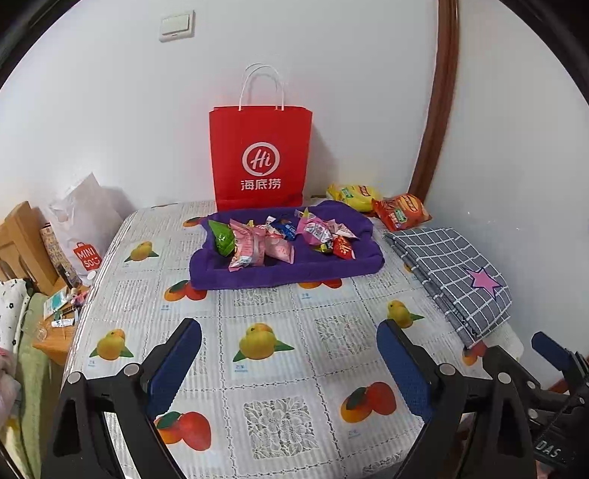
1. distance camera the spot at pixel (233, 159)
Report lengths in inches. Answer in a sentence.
The range from the camera to the spot at pixel (233, 159) is 19.4 in.
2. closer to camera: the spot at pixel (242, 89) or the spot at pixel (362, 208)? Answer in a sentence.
Between the spot at pixel (242, 89) and the spot at pixel (362, 208), the one closer to the camera is the spot at pixel (242, 89).
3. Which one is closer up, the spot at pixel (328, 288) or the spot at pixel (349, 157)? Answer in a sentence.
When the spot at pixel (328, 288) and the spot at pixel (349, 157) are compared by distance to the camera, the closer is the spot at pixel (328, 288).
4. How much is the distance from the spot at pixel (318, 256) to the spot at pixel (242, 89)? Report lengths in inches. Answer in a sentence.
Going straight from the spot at pixel (318, 256) to the spot at pixel (242, 89) covers 18.0 in.
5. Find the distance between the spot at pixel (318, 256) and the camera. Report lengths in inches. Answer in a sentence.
Judging by eye, the spot at pixel (318, 256) is 18.6 in from the camera.
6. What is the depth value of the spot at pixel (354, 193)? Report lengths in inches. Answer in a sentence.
In camera coordinates, the spot at pixel (354, 193) has a depth of 25.8 in.
